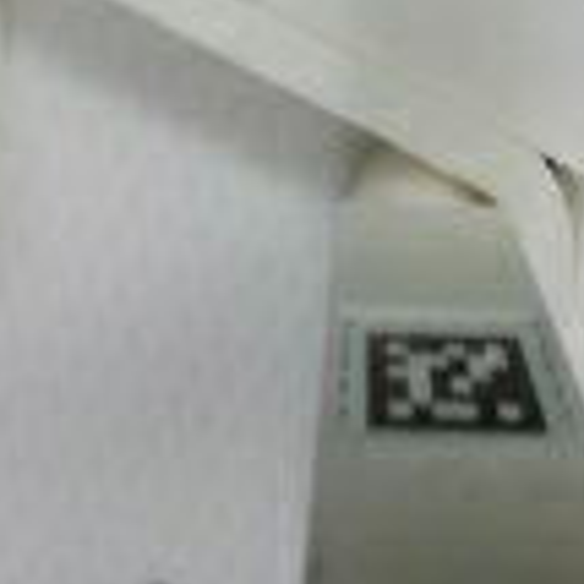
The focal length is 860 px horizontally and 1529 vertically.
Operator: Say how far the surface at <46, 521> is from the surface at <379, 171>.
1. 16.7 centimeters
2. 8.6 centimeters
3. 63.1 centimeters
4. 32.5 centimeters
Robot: 2
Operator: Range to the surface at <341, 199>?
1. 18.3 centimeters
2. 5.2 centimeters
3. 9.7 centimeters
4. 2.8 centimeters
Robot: 1
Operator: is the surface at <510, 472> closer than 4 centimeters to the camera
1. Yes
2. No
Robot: 2
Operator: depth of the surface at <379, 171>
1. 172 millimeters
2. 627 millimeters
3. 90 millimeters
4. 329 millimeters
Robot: 1
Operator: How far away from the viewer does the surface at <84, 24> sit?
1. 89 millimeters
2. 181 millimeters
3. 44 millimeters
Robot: 2
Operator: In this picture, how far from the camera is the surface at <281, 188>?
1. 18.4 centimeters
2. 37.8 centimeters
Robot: 1
